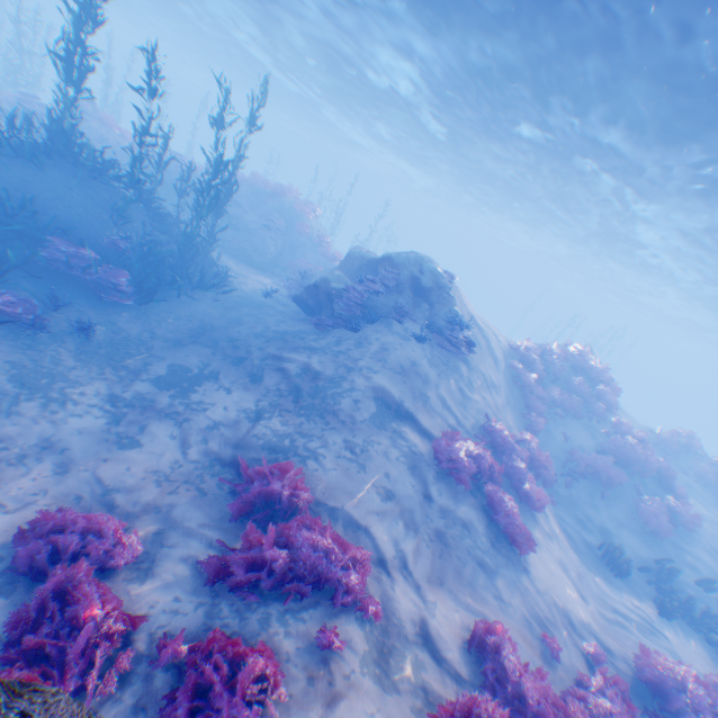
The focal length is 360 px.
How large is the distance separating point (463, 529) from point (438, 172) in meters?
38.3

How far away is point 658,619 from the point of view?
10450 mm

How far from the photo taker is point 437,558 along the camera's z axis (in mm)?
7209

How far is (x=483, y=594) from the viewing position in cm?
710

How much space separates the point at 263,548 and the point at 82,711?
3537 millimetres

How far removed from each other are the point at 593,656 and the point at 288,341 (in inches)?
411

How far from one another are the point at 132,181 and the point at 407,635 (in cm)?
1363

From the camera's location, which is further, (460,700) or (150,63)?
(150,63)

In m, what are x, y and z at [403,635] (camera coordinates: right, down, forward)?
(0.66, 4.13, 5.37)

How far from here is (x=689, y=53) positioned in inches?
390

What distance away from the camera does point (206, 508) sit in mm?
6530

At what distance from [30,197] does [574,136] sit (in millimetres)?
21446

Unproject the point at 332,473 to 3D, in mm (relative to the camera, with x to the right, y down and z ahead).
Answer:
(-580, 2507, 7889)

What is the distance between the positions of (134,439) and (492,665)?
25.0 feet

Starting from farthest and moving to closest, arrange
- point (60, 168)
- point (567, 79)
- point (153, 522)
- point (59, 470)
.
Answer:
point (567, 79) > point (60, 168) > point (59, 470) > point (153, 522)

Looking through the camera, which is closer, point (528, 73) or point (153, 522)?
point (153, 522)

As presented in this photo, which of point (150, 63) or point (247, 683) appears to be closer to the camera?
point (247, 683)

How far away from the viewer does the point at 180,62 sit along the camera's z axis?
182 feet

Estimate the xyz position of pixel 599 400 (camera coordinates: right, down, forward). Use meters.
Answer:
(10.90, 1.87, 16.34)

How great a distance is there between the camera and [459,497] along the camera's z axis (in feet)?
28.1

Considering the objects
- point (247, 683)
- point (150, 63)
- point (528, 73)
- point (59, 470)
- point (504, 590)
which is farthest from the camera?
point (528, 73)

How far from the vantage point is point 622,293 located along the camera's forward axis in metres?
49.0

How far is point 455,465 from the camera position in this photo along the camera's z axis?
29.2 ft
